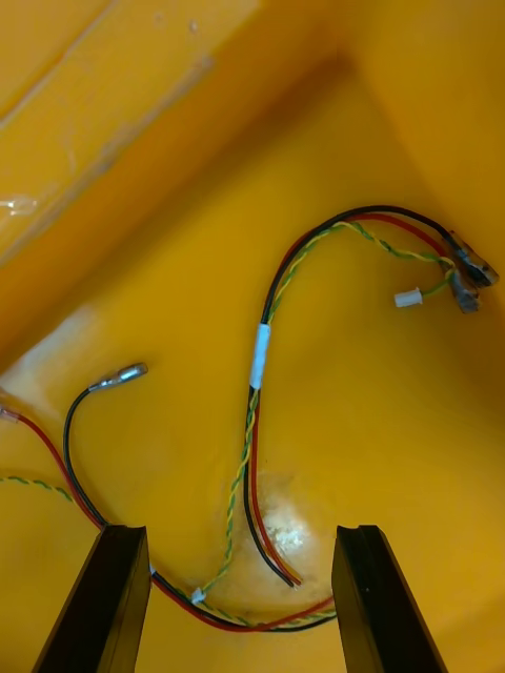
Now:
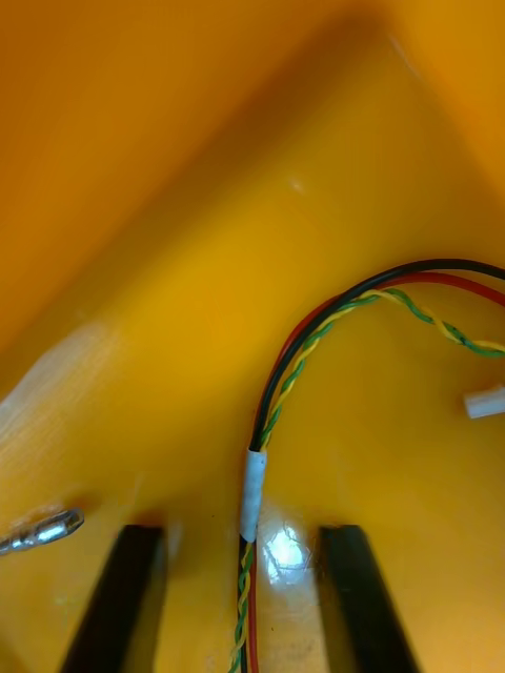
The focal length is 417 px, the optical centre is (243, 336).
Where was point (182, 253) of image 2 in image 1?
[225, 194]
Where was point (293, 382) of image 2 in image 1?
[289, 279]
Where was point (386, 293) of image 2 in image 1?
[348, 224]
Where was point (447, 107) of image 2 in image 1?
[385, 114]
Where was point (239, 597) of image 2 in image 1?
[246, 429]
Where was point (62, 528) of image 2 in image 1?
[136, 371]
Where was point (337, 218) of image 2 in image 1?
[320, 177]
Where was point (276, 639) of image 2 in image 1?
[269, 467]
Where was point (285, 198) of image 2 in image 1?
[289, 163]
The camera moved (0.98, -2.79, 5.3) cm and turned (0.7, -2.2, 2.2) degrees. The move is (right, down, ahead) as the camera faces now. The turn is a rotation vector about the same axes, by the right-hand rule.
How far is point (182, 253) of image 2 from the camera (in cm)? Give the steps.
In image 1: (225, 194)
Lens distortion: small
Corrected for the turn = (225, 194) rotated by (-0.7, 2.2, -2.2) degrees = (236, 200)
Disparity in x = 236 - 182 = 54 px
Pixels from centre = 236 - 243 = -7 px
Depth = (focal length * move right - pixels from centre * move ahead) / disparity = (417 * 0.98 - (-7) * 5.3) / 54 = (408.66 - (-37.1)) / 54 = 445.76 / 54 = 8.3 cm
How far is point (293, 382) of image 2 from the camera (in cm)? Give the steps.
In image 1: (289, 279)
Lens distortion: small
Corrected for the turn = (289, 279) rotated by (-0.7, 2.2, -2.2) degrees = (303, 282)
Disparity in y = 282 - 382 = -100 px
Pixels from centre = 282 - 336 = -54 px
Depth = (focal length * move down - pixels from centre * move ahead) / disparity = (417 * (-2.79) - (-54) * 5.3) / (-100) = (-1163.43 - (-286.2)) / (-100) = -877.23 / (-100) = 8.8 cm
